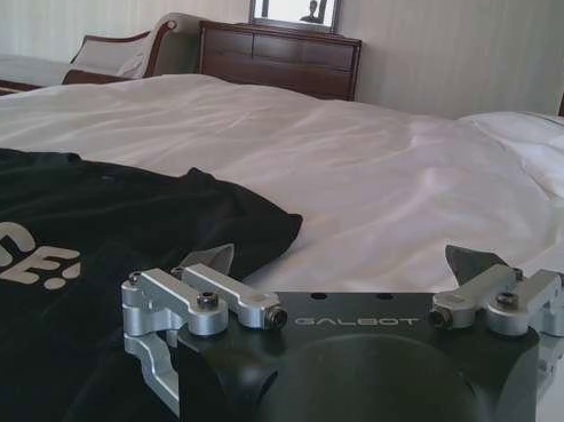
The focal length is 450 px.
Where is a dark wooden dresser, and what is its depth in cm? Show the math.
Position in the image: (316, 64)
Edges: (201, 50), (357, 70)
Size in pixels = sqrt((357 - 201)**2 + (70 - 50)**2) = 157 px
True size ~ 112.6 cm
Depth = focal length * true size / size in pixels = 450 * 112.6 / 157 = 322.7 cm
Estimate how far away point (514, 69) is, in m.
3.44
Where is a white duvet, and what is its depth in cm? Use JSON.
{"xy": [389, 186], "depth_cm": 66.9}
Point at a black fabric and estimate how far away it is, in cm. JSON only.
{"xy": [41, 350], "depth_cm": 26.2}
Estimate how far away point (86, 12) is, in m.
3.78
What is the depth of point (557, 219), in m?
0.64
